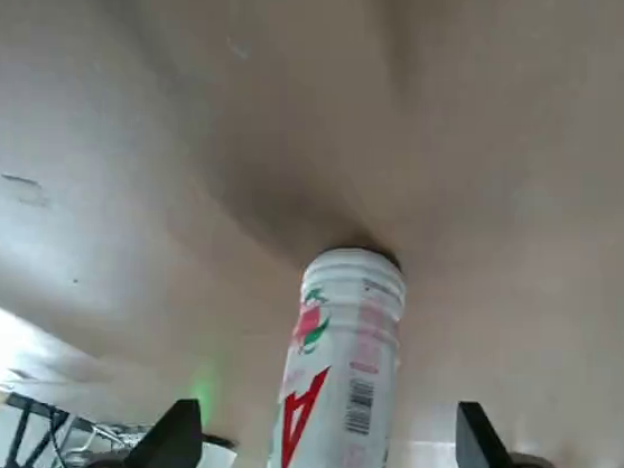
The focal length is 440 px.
Are the gripper fingertips closer than 100 millimeters to the bottle? -> yes
